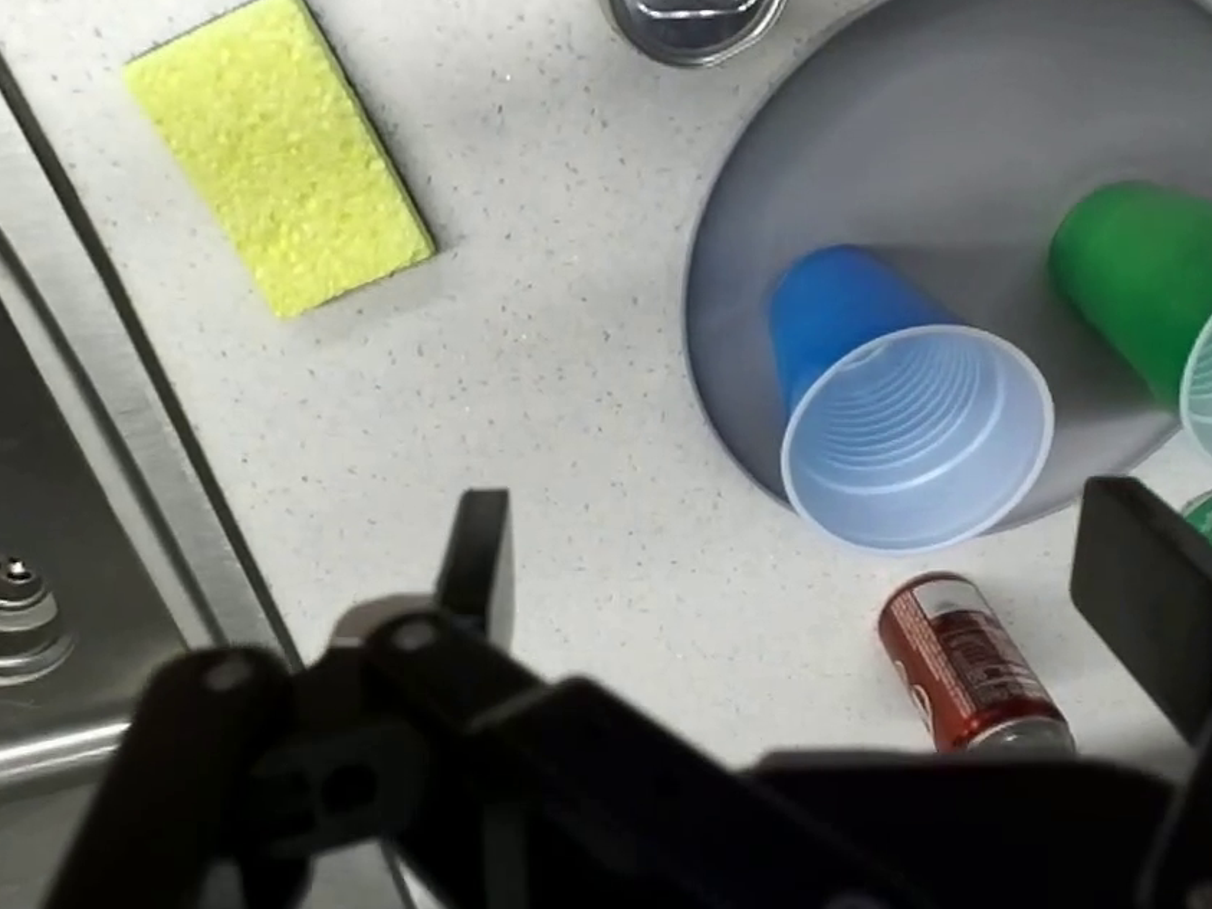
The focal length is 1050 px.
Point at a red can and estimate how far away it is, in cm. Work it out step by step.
Pixel: (971, 663)
Edges: (922, 712), (1020, 649)
Size in pixels = √((1020 - 922)² + (712 - 649)²) = 117 px
Physical size ≈ 5.6 cm
Depth = focal length × physical size / size in pixels = 1050 × 5.6 / 117 = 50.3 cm
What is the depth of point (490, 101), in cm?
40.8
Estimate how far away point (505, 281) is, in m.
0.444
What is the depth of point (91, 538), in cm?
56.4
